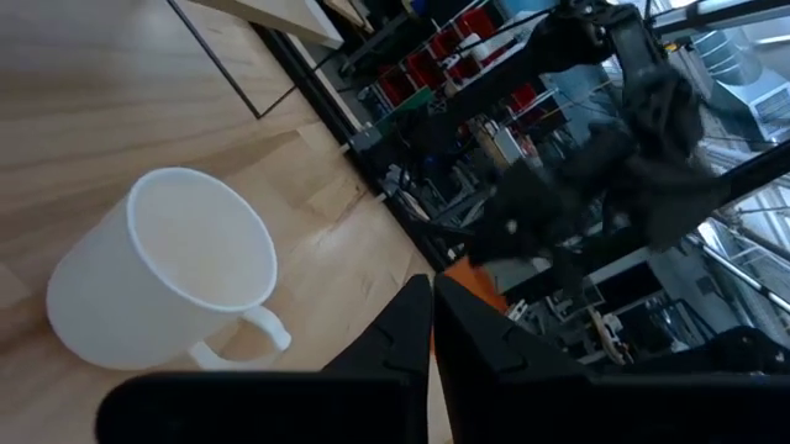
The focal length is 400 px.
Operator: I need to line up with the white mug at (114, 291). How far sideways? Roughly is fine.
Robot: For the white mug at (114, 291): 14 centimeters to the left.
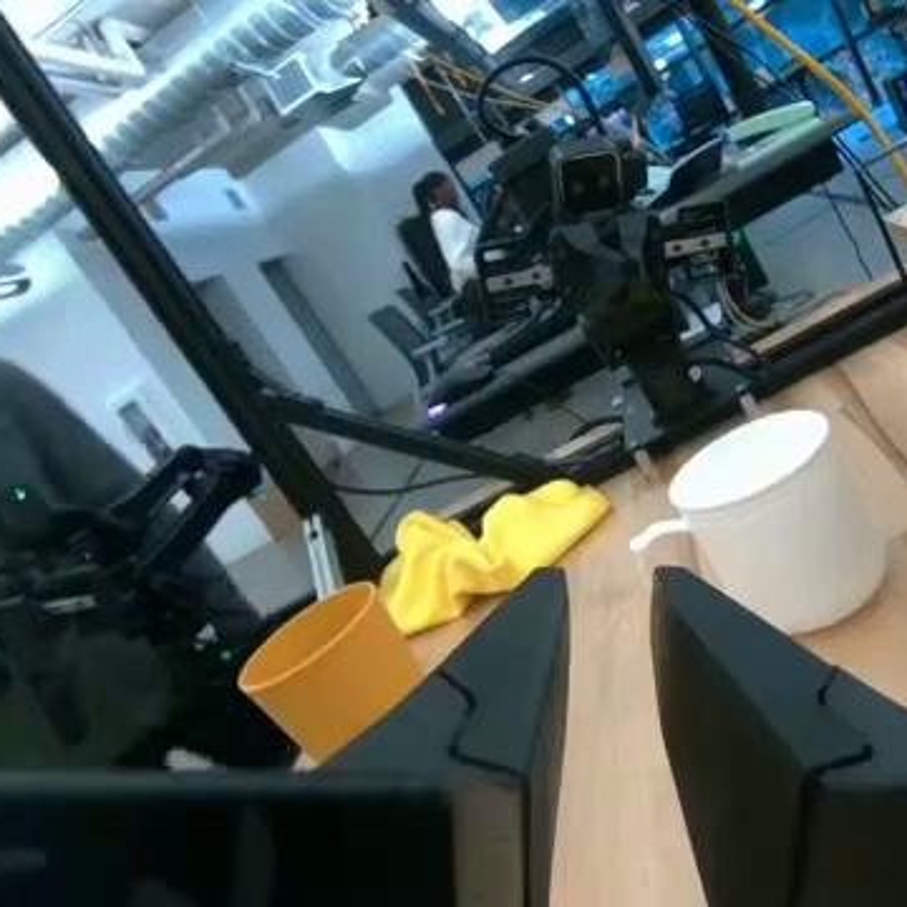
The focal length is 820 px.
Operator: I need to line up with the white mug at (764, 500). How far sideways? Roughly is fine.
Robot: For the white mug at (764, 500): 9 centimeters to the right.
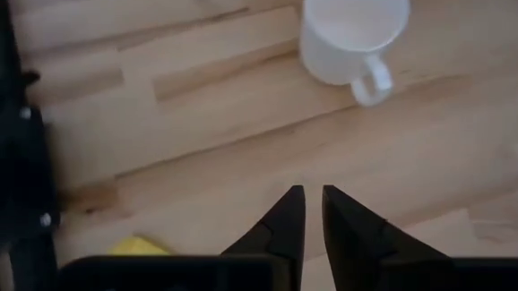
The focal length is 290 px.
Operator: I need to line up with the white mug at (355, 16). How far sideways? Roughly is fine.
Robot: For the white mug at (355, 16): 4 centimeters to the right.
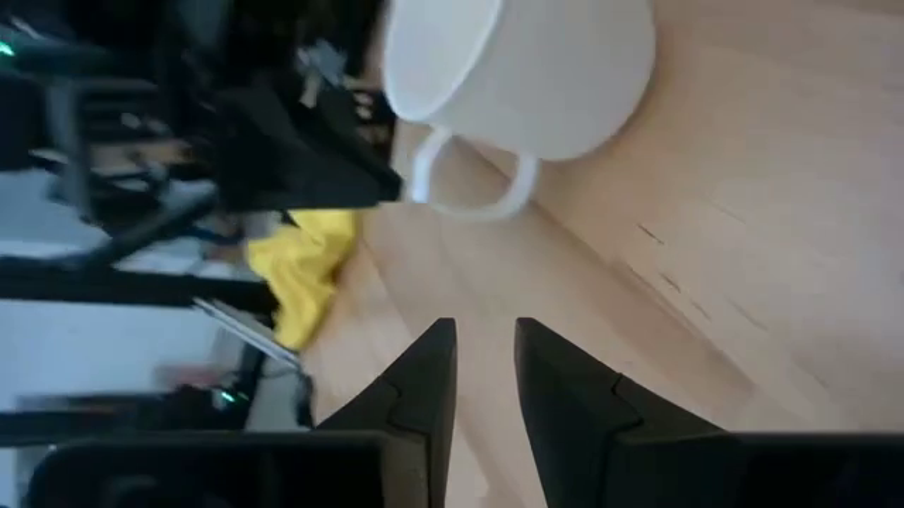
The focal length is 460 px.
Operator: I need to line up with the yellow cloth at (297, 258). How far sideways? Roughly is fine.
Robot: For the yellow cloth at (297, 258): 16 centimeters to the left.
